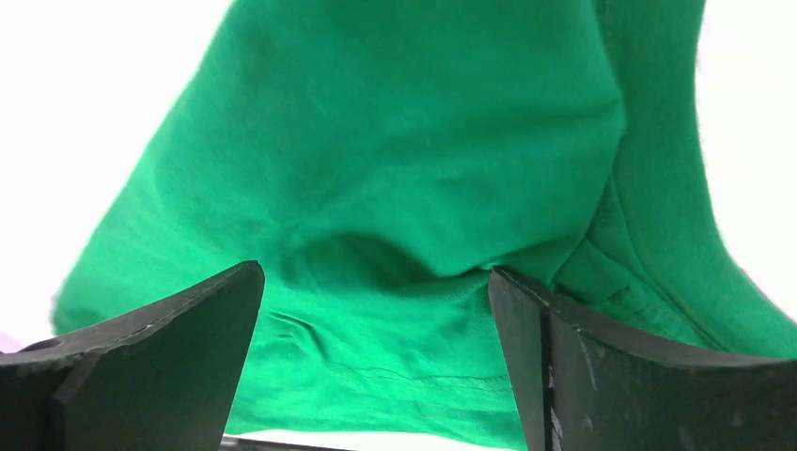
**how far forward along the gripper's pointing direction is the green cloth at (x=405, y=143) relative to the finger tips**
21 mm

**Please report the left/right offset of the green cloth from the gripper.**
9 mm to the right

